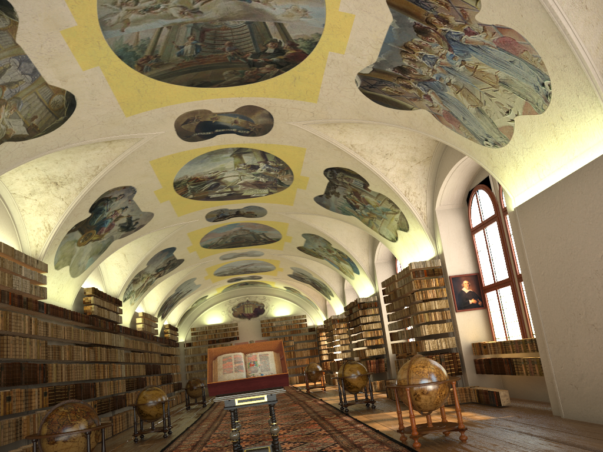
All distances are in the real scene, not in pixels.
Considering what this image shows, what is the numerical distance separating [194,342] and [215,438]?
2557cm

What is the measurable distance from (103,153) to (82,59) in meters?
3.82

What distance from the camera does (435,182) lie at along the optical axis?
575 inches

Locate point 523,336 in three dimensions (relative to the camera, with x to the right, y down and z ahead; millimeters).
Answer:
(5238, 2362, 12336)

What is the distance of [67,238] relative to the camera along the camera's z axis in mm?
14486

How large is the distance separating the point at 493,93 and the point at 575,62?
1.75 meters

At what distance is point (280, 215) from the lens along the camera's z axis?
20.9 metres

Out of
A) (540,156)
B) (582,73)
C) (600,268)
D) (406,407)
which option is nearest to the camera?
(582,73)

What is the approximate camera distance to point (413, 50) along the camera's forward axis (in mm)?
9203

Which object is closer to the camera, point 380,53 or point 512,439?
point 512,439

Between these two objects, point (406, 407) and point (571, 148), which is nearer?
point (571, 148)

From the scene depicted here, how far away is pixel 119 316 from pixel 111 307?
3.99 feet

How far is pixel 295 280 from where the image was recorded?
3431cm

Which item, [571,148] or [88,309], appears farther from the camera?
[88,309]

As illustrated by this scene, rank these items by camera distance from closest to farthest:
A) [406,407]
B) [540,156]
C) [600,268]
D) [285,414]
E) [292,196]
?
[600,268]
[540,156]
[406,407]
[285,414]
[292,196]

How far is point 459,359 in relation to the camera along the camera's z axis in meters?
13.8

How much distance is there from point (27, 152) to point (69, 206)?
3.17m

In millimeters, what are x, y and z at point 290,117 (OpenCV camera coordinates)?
(-279, -2894, 12687)

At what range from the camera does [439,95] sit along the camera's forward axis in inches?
393

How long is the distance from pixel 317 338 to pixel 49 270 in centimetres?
2675

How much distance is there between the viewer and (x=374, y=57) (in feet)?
32.0

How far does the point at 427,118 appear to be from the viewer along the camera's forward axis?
10851mm

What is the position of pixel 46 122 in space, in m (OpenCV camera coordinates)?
(-4.94, -2.21, 10.10)
